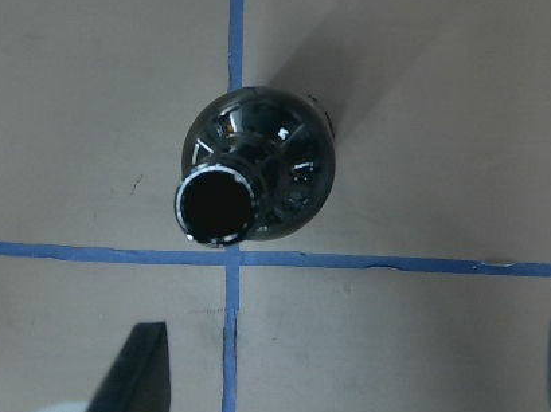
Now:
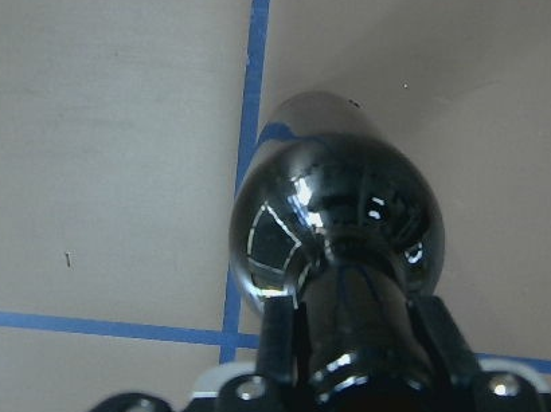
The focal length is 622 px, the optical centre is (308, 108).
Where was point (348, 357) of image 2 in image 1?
out of view
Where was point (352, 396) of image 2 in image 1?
moved
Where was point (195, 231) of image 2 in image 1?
out of view
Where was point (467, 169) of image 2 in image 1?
out of view
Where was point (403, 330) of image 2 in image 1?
on the gripper
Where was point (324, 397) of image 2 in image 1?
moved
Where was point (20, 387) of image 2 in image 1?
out of view
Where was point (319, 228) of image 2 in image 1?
out of view
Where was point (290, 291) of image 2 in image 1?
out of view
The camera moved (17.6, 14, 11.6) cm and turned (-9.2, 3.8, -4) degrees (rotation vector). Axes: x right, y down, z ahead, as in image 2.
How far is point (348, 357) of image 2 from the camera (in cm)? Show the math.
In image 1: out of view, so can't triangulate
Depth by eye ≈ 13.4 cm
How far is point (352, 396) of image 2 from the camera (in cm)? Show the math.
In image 1: it moved, so can't triangulate
Depth by eye ≈ 12.7 cm
